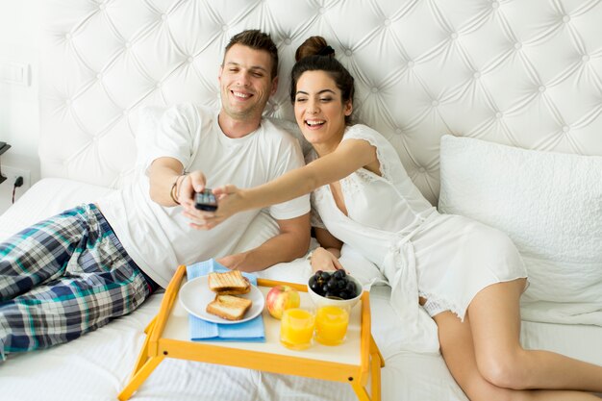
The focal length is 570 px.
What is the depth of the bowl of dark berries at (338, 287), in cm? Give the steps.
Endpoints: (308, 288), (362, 288)
True size: about 14.0 cm
Size in pixels = 362 - 308 = 54 px
Depth = focal length * true size / size in pixels = 570 * 14.0 / 54 = 147.8 cm
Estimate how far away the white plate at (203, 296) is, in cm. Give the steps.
Endpoints: (179, 291), (263, 309)
True size: about 22.5 cm
Size in pixels = sqrt((263 - 179)^2 + (309 - 291)^2) = 86 px
Depth = focal length * true size / size in pixels = 570 * 22.5 / 86 = 149.1 cm
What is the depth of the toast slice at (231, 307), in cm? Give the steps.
Endpoints: (207, 304), (247, 312)
True size: about 10.0 cm
Size in pixels = sqrt((247 - 207)^2 + (312 - 304)^2) = 41 px
Depth = focal length * true size / size in pixels = 570 * 10.0 / 41 = 139.0 cm
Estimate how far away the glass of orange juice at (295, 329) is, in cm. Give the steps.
Endpoints: (297, 307), (297, 350)
True size: about 10.1 cm
Size in pixels = 350 - 307 = 43 px
Depth = focal length * true size / size in pixels = 570 * 10.1 / 43 = 133.9 cm
